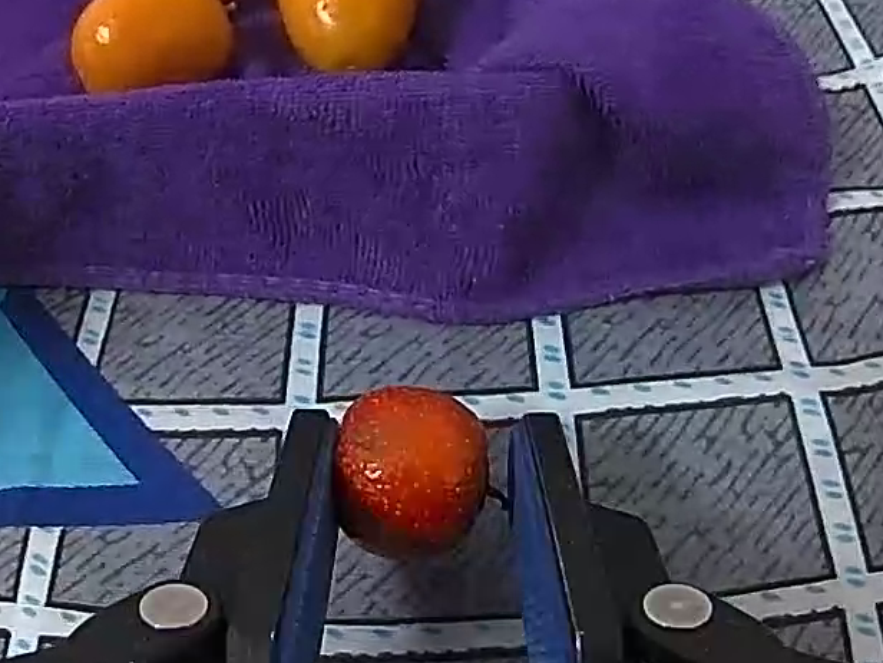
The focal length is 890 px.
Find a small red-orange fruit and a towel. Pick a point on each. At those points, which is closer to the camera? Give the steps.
Small red-orange fruit: pixel (412, 472), depth ≈ 10.6 cm
Towel: pixel (194, 157), depth ≈ 14.9 cm
Compare the depths: 10.6 < 14.9
Closer: small red-orange fruit
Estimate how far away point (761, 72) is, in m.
0.15
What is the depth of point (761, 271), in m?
0.15
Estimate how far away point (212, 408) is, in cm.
14.6
